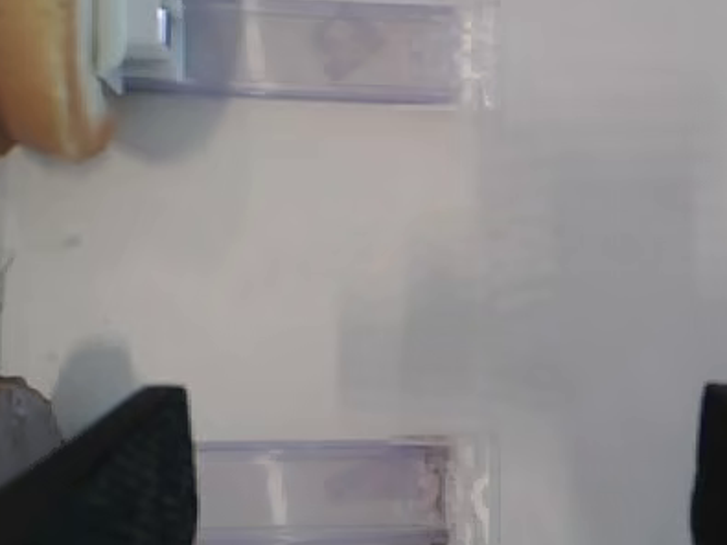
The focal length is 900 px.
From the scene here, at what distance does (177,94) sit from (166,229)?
1.75 inches

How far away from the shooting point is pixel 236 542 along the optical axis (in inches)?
12.07

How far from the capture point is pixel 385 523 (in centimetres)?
30.6

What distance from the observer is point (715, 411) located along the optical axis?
110 mm

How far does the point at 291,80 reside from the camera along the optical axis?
0.302 m

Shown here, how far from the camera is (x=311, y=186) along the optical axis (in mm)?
303

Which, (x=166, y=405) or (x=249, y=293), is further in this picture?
(x=249, y=293)

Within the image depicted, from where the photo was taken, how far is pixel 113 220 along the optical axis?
30.4 cm

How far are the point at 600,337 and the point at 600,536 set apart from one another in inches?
2.69

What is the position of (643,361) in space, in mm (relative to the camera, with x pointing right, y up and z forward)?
(96, -31, 303)

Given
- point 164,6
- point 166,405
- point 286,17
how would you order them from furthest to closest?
point 286,17 > point 164,6 > point 166,405

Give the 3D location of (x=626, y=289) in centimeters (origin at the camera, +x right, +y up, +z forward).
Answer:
(9.0, -0.6, 30.3)

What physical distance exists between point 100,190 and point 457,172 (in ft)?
0.386

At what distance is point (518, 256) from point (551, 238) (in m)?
0.013

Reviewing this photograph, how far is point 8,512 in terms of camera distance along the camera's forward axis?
0.089 m

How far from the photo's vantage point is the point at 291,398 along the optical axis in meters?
0.305

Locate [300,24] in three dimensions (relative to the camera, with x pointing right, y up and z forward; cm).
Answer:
(-2.1, 8.2, 30.1)

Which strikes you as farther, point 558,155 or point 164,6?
point 558,155

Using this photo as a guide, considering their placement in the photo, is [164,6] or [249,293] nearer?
[164,6]

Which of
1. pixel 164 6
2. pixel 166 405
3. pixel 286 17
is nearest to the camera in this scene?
pixel 166 405

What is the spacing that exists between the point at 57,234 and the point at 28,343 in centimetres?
3.7

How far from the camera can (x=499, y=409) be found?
304 mm

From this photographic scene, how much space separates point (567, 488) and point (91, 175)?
0.191 m
